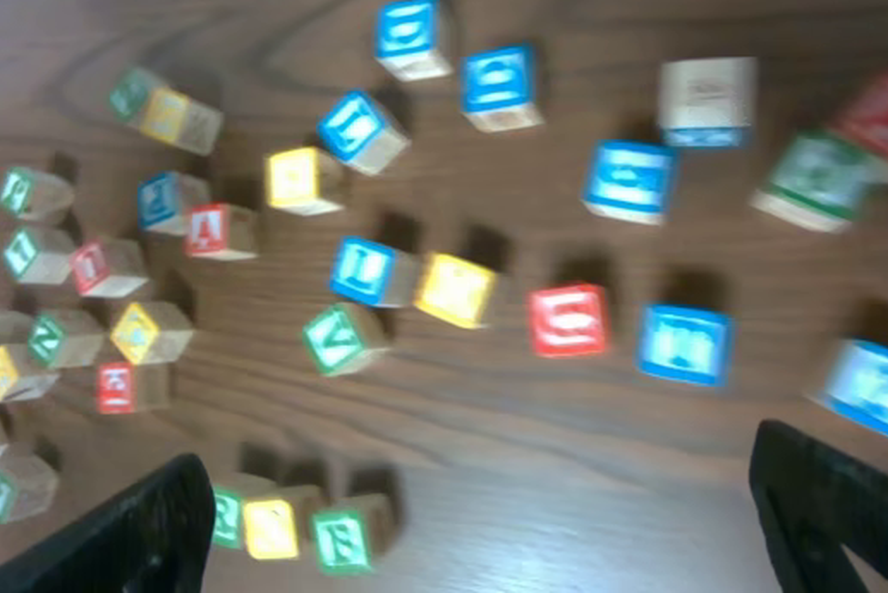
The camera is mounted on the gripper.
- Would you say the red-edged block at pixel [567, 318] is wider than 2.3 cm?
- Yes
